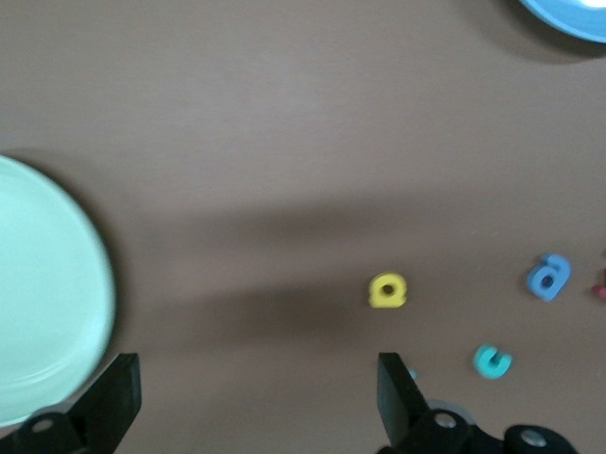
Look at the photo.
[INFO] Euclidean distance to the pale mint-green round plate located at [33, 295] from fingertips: 22 cm.
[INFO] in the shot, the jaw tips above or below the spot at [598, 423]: Above.
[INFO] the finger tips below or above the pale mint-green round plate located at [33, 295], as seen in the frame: Below.
